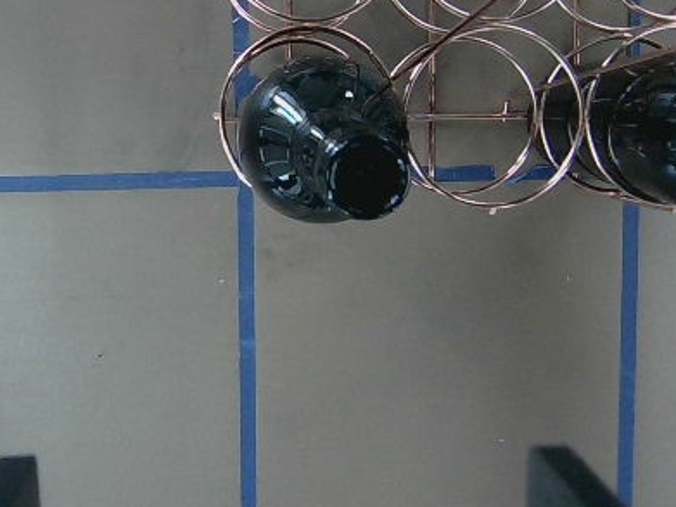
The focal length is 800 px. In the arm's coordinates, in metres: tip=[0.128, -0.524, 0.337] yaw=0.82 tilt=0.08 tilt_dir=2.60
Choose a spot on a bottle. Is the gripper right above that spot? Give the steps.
Bottle: at (305, 104)
Spot straight below the gripper: (249, 260)
Gap right in the picture ~ 0.021 m
Gap up in the picture ~ 0.083 m
Picture right, in the arm's axes = (cos(yaw), sin(yaw)) = (cos(0.82), sin(0.82)) = (0.682, 0.731)
Picture up, in the arm's axes = (-sin(yaw), cos(yaw)) = (-0.731, 0.682)
Move = gap right * picture right + gap up * picture up = 0.021 * (0.682, 0.731) + 0.083 * (-0.731, 0.682) = (-0.046, 0.072) m
Target = tip + move = (0.128, -0.524) + (-0.046, 0.072) = (0.082, -0.452) m
Length of the move = sqrt((-0.046)**2 + 0.072**2) = 0.085 m
Lined up (within 0.02 m)? 0.085 >= 0.02, so no
